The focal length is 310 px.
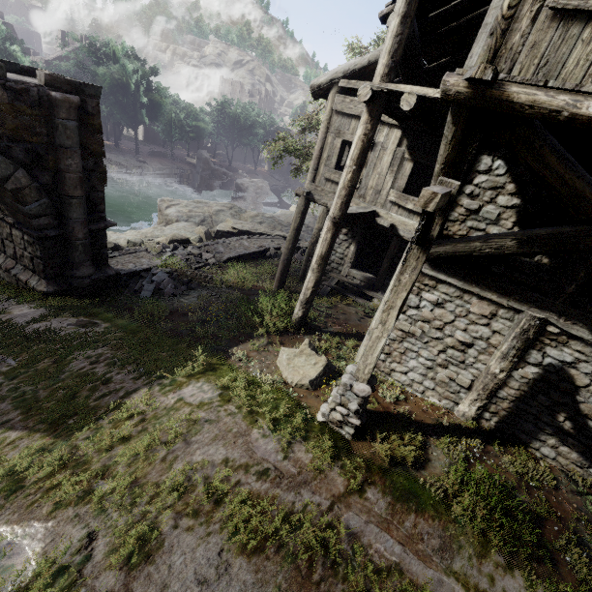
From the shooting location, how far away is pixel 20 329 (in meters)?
7.23

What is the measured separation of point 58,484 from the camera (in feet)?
13.8

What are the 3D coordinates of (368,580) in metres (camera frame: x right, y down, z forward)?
(0.89, 3.50, 3.78)

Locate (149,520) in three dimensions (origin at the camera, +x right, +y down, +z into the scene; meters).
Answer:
(-1.88, 2.89, 3.98)

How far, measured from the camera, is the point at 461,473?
560 cm

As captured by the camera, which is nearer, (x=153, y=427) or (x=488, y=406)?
(x=153, y=427)

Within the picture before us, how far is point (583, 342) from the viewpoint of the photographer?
5.52 metres

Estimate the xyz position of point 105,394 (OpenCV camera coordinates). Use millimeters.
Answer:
(-3544, 1833, 5796)

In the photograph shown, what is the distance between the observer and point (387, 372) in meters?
7.80

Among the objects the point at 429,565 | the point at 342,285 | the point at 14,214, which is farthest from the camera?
the point at 342,285

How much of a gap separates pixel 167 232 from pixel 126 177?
23.7m

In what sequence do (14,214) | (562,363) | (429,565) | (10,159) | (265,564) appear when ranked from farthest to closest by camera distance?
1. (14,214)
2. (10,159)
3. (562,363)
4. (429,565)
5. (265,564)

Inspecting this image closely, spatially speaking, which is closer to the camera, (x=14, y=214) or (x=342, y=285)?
(x=14, y=214)

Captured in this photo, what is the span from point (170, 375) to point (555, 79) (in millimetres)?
7467

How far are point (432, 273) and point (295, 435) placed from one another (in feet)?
14.2

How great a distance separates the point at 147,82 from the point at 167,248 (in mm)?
38161

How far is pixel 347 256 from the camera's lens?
13.0m

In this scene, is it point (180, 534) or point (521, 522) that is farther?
point (521, 522)

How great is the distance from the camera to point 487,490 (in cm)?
503

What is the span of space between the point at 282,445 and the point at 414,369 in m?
3.84

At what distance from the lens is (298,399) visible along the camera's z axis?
6724 mm

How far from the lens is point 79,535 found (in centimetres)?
371

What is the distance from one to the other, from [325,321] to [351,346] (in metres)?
1.66
